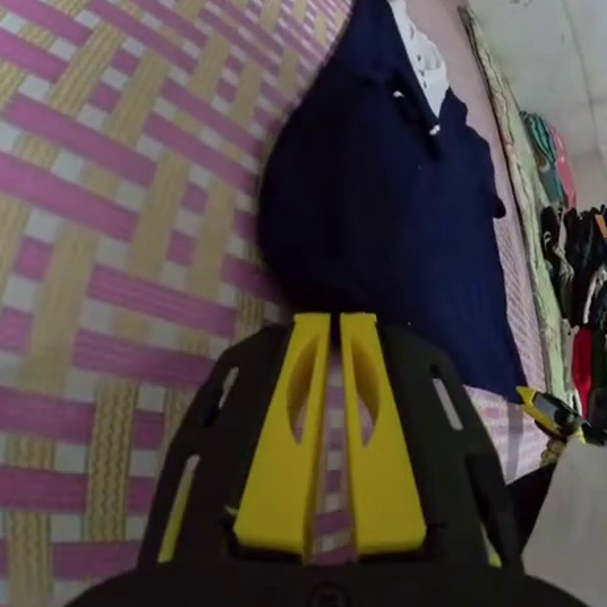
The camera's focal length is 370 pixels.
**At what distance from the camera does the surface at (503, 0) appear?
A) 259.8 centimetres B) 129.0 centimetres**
B

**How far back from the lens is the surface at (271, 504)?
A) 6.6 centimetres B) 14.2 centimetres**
A

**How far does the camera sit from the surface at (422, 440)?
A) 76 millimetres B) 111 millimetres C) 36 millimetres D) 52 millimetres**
A

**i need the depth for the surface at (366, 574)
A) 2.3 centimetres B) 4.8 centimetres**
B

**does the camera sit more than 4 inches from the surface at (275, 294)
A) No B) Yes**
B

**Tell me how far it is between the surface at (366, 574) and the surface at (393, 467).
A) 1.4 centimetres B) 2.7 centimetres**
B

